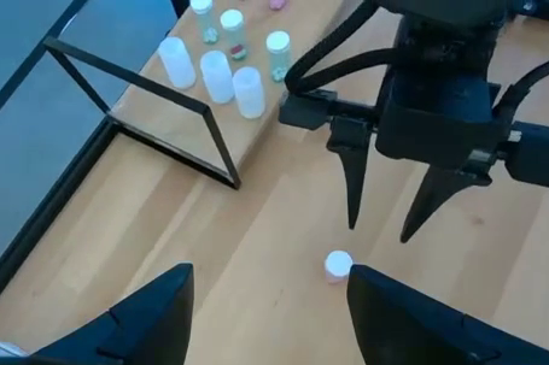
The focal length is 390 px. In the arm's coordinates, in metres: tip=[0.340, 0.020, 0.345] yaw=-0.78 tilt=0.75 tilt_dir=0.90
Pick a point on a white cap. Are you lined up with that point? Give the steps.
White cap: pixel (340, 259)
Where the gripper would land if lowered straight down: (279, 359)
Gap right in the image ≈ 0.066 m
Gap up in the image ≈ 0.091 m
Image right, in the arm's axes = (cos(yaw), sin(yaw)) = (cos(-0.78), sin(-0.78)) = (0.711, -0.703)
Image up, in the arm's axes = (-sin(yaw), cos(yaw)) = (0.703, 0.711)
Move = gap right · image right + gap up · image up = 0.066 · (0.711, -0.703) + 0.091 · (0.703, 0.711) = (0.111, 0.018) m
Target = tip + move = (0.340, 0.020) + (0.111, 0.018) = (0.451, 0.038) m
Distance to move = √(0.111² + 0.018²) = 0.112 m
Lined up (within 0.02 m)? 0.112 ≥ 0.02, so no
